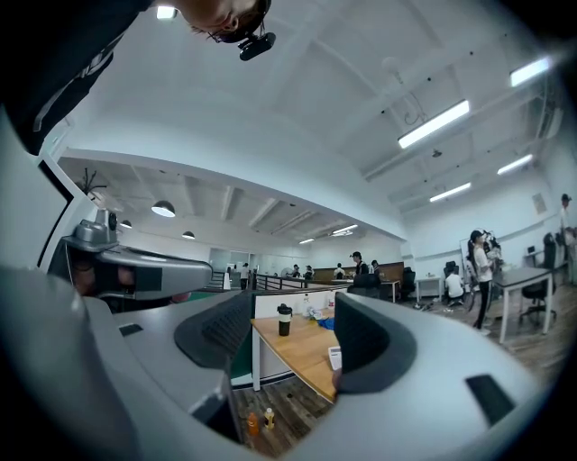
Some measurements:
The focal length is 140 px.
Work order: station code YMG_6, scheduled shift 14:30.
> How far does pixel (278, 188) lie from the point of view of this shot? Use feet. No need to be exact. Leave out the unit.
5
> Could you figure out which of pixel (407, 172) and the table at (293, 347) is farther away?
pixel (407, 172)
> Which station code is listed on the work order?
YMG_6
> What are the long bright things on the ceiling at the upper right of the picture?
They are long, white ceiling lights that are switched on.
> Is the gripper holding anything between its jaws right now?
No, nothing appears to be held
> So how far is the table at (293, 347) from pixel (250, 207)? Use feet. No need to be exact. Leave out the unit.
16
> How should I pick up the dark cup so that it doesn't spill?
Grip it gently around the middle and keep it upright as you lift it.
